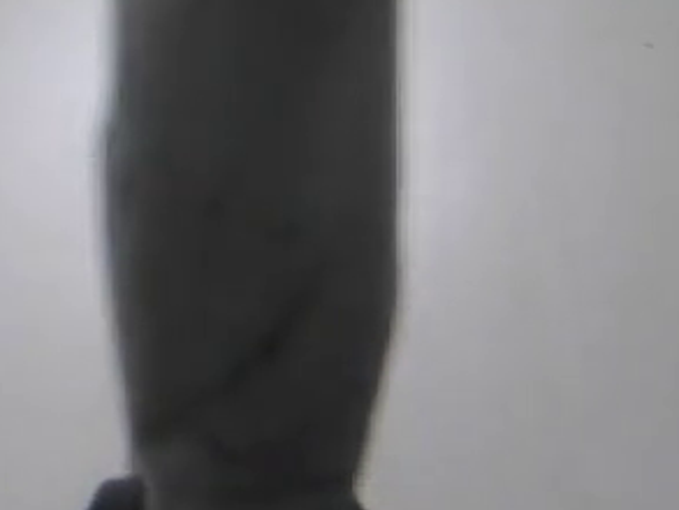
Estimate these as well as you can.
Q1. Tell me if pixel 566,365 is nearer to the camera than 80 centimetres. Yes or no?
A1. Yes

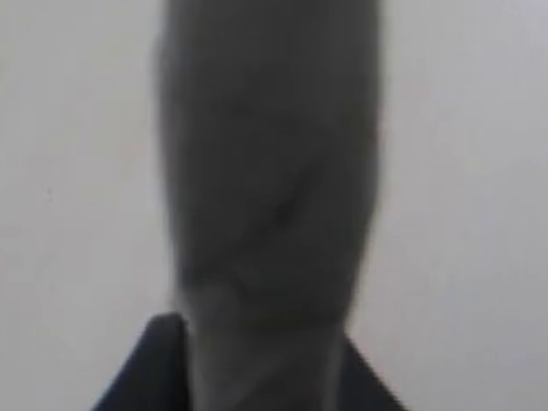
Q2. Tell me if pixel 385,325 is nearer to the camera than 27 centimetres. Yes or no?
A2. Yes

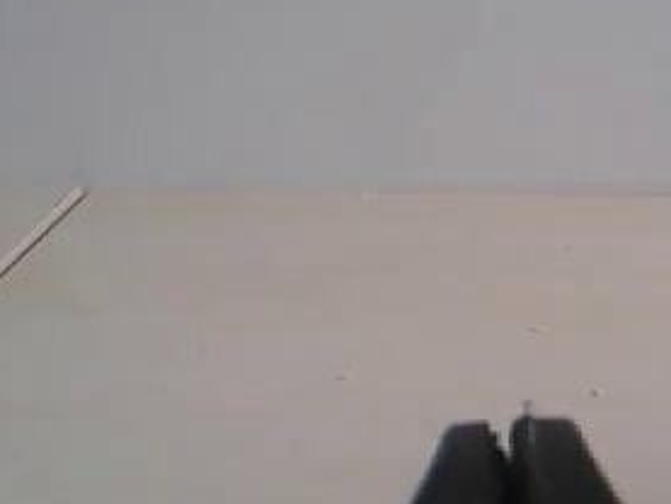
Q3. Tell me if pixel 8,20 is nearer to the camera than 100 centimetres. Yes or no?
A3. Yes

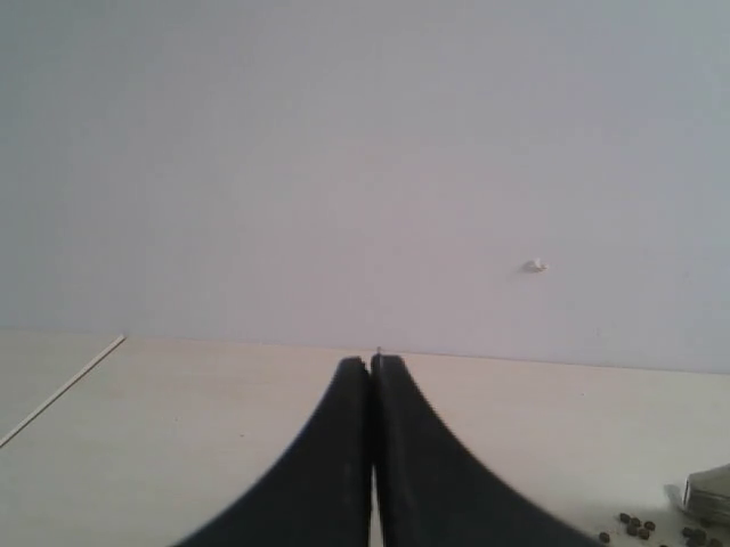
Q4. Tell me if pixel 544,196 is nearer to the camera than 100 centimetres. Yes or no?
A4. Yes

